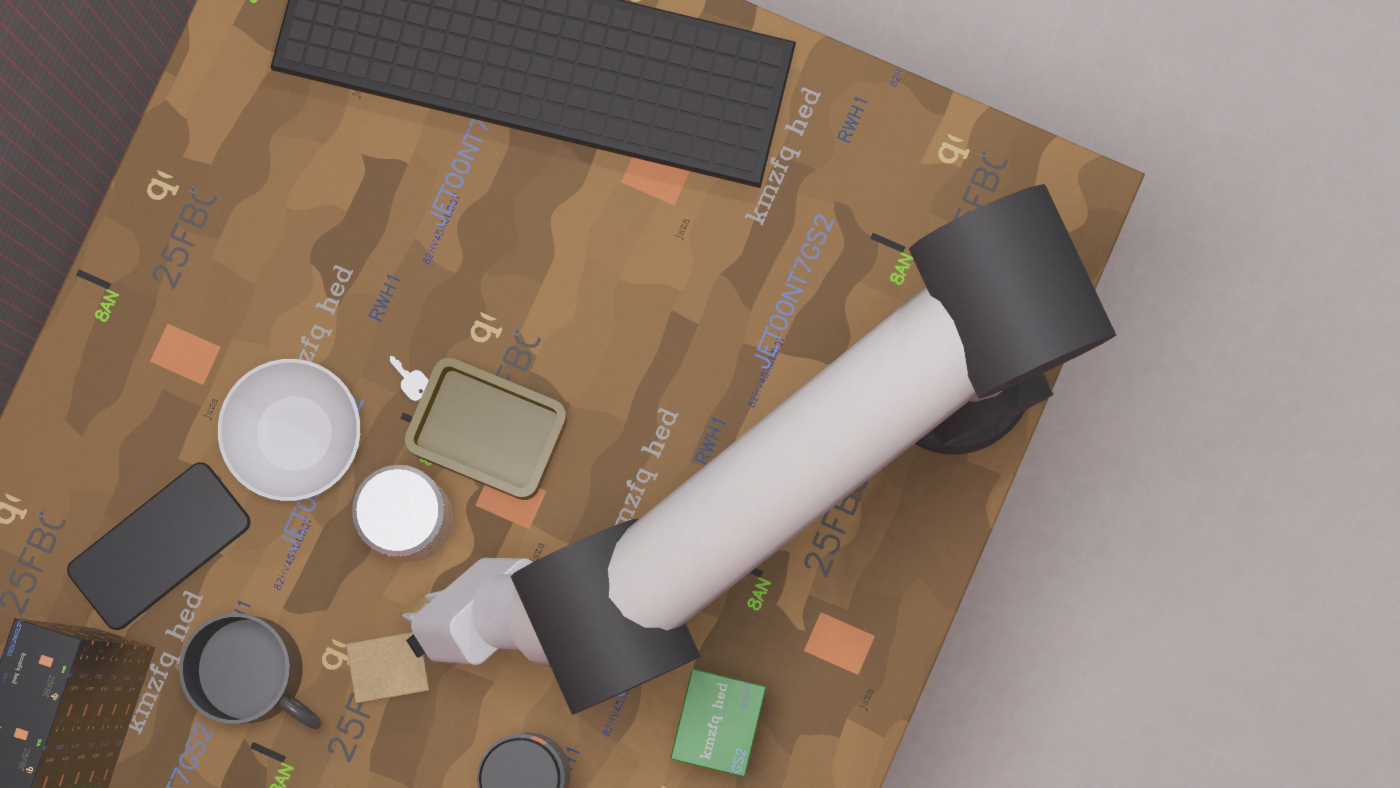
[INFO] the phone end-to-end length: 0.15 m
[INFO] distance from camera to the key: 2.41 m
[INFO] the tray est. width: 0.12 m
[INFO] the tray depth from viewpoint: 2.40 m
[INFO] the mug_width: 0.10 m
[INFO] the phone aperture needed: 0.07 m
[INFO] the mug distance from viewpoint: 2.38 m
